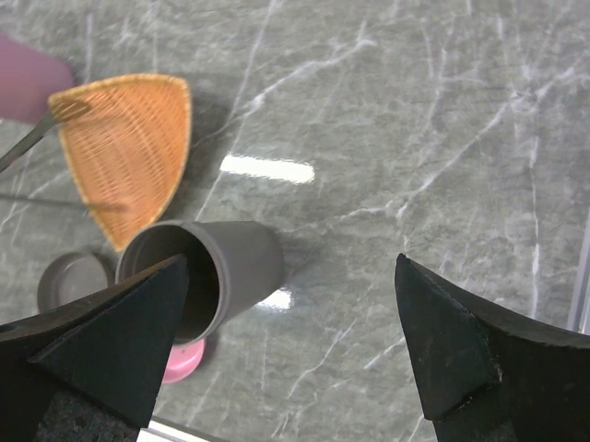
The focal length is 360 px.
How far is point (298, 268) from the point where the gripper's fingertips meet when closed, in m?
0.29

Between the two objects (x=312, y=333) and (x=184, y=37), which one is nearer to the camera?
(x=312, y=333)

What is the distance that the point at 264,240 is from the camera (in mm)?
397

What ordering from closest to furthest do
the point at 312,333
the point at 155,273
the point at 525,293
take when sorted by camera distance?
1. the point at 155,273
2. the point at 525,293
3. the point at 312,333

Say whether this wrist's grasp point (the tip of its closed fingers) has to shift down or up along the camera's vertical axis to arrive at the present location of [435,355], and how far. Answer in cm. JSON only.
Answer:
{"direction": "down", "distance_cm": 2.1}

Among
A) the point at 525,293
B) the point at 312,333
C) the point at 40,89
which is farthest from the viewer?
the point at 40,89

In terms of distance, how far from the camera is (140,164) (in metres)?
0.48

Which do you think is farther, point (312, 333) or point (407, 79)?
point (312, 333)

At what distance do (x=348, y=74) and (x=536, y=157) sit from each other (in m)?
0.22

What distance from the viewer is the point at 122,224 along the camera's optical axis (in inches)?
18.38

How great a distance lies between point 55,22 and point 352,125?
46.5cm

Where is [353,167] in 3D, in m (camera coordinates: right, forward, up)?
(0.059, 0.416, 0.059)

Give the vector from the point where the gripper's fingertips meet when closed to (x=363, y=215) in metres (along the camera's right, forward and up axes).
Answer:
(0.076, 0.264, 0.023)

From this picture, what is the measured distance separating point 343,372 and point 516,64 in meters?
0.38

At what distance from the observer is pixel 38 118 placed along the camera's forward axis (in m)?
0.47

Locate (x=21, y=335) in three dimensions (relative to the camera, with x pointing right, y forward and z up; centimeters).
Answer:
(-5.3, 6.9, -2.2)

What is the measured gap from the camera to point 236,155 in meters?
0.45

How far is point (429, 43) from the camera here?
39.3 cm

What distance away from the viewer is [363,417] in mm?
417

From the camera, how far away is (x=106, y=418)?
90 mm

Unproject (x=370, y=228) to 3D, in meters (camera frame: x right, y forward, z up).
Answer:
(0.078, 0.412, -0.011)

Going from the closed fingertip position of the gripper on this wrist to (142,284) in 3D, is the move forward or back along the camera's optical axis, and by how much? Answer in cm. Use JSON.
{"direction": "back", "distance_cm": 3.9}

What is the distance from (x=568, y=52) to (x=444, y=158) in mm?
156

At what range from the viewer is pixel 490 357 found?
7.3 centimetres

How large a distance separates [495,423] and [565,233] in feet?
1.21

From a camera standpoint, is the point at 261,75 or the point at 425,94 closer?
the point at 425,94

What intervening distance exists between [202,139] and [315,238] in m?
0.19
